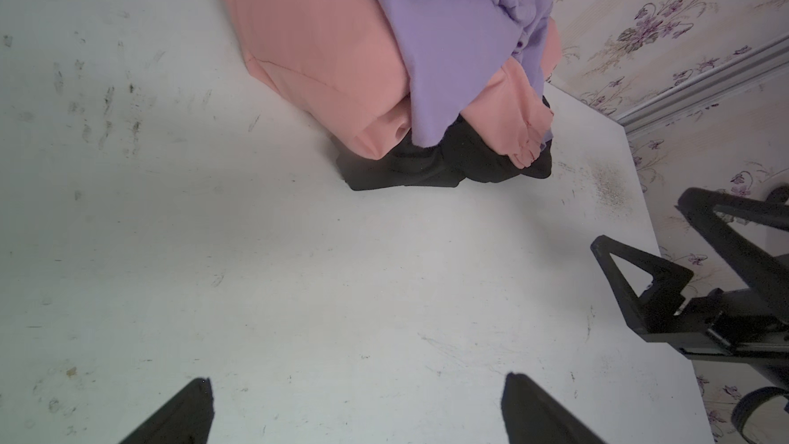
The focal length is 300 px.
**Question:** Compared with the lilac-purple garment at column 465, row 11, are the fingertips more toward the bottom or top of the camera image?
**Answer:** Bottom

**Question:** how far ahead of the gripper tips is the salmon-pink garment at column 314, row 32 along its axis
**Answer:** 17.9 centimeters

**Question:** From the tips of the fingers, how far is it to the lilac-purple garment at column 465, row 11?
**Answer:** 26.0 centimeters

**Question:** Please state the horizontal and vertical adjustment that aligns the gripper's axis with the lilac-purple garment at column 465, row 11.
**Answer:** Right 8.5 centimeters; up 12.0 centimeters

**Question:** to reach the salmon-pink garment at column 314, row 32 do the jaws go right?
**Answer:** Nope

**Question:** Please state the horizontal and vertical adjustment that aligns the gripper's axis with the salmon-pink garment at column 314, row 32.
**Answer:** Left 2.9 centimeters; up 10.5 centimeters

